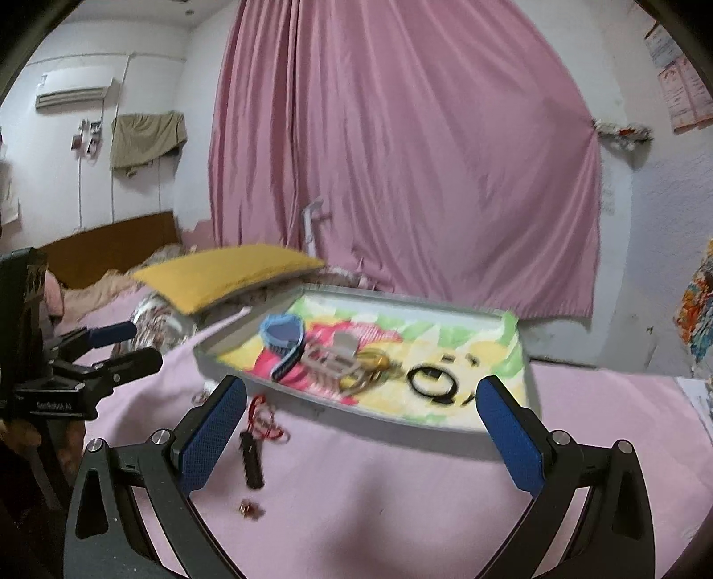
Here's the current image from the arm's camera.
**From where this photo was taken, how far away is point column 506, row 404? I need it in millimeters.**
79

**Where in the image do you see a dark barrette, and how far from the camera (in millimeters)?**
column 252, row 458, 182 mm

